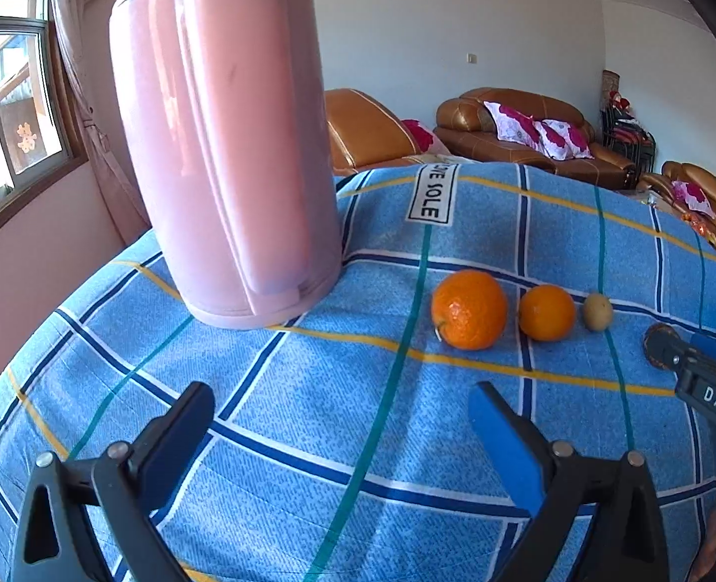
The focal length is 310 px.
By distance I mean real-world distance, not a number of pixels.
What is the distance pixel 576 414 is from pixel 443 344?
0.095 m

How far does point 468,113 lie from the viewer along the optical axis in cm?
193.4

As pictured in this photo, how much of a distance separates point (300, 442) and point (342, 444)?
20mm

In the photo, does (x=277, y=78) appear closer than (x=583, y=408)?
Yes

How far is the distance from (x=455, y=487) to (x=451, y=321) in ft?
0.282

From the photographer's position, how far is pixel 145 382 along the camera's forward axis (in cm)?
15.2

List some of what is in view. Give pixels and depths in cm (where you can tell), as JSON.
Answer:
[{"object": "tall pink pitcher", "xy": [224, 130], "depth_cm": 7.2}, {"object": "window", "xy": [5, 120]}]

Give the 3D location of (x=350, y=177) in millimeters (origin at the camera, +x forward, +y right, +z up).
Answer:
(325, -7, 127)

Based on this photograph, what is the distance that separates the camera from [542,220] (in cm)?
21.1

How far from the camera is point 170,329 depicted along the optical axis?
0.629ft

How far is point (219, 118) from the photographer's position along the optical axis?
69mm

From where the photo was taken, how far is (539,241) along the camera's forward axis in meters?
0.210

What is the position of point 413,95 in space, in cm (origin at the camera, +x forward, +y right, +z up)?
(203.6, 46.5, 155.3)

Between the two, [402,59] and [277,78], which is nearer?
[277,78]

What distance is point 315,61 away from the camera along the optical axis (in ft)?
0.455

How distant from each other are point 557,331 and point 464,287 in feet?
0.237

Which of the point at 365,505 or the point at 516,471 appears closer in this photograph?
the point at 516,471

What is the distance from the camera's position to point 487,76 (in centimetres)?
204.9
